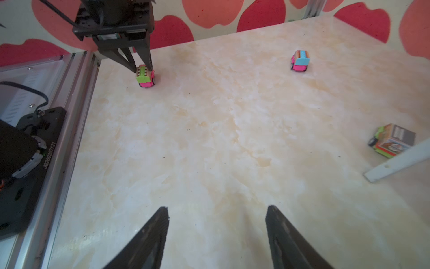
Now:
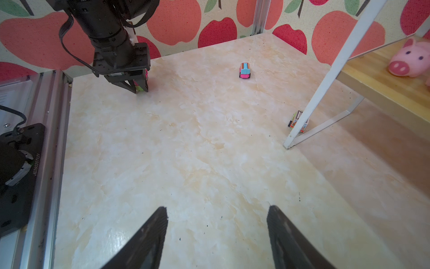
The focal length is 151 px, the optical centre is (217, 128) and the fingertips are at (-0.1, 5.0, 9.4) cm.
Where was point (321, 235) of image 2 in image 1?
out of view
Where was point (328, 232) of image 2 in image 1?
out of view
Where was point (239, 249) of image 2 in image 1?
out of view
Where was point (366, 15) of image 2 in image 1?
out of view
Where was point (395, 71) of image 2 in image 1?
out of view
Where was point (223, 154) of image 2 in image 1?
[270, 176]
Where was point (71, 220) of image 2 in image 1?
[72, 235]
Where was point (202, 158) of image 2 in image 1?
[240, 177]
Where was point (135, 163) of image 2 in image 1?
[154, 170]
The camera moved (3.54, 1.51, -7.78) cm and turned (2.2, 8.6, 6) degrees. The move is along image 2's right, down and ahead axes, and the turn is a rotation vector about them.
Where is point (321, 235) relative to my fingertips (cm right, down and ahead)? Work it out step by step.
Same point in image 1: out of view, so can't triangulate
Estimated depth: about 21.9 cm
Right of the camera: about 15.1 cm
Down from the camera: about 14.6 cm
Offset = (right, down, depth) - fingertips = (15.1, 14.6, 21.9) - (-0.1, 5.0, 9.4) = (15.2, 9.6, 12.5) cm
Is that point where the fingertips would close? no
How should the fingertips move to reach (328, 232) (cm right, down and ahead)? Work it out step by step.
Same point in image 1: out of view, so can't triangulate
Estimated depth: about 22.0 cm
Right of the camera: about 16.3 cm
Down from the camera: about 14.4 cm
Offset = (right, down, depth) - fingertips = (16.3, 14.4, 22.0) - (-0.1, 5.0, 9.4) = (16.4, 9.4, 12.6) cm
Is that point where the fingertips would close? no
